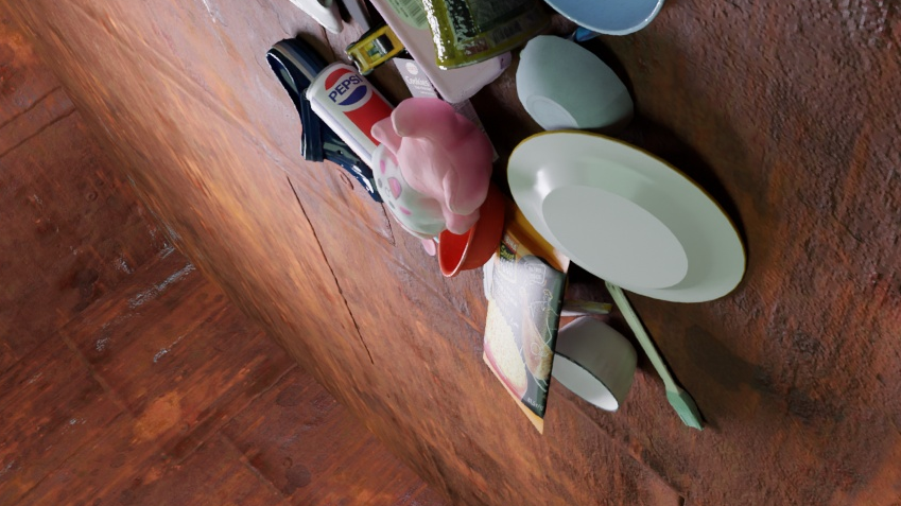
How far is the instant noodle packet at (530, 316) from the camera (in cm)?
107.9
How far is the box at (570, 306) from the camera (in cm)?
114.8
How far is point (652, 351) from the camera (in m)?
1.071
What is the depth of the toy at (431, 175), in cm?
100.0
